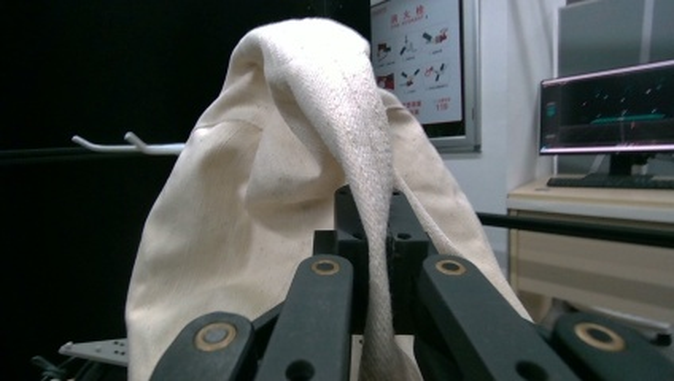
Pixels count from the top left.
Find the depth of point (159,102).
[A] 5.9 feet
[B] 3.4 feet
[B] 3.4 feet
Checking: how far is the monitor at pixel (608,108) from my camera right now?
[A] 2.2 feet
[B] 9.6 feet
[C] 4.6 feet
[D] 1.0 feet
[C] 4.6 feet
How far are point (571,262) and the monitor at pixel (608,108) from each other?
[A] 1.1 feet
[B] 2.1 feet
[B] 2.1 feet
